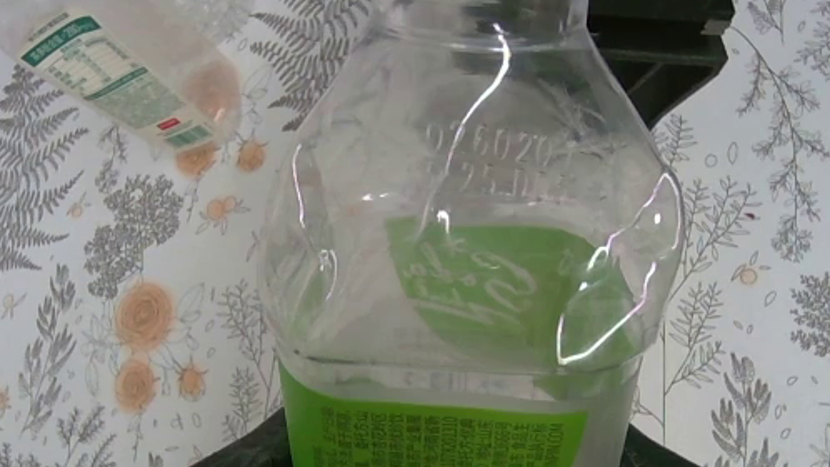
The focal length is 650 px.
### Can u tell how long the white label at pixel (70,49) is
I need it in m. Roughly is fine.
0.11 m

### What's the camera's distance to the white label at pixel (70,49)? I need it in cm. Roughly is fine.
30 cm

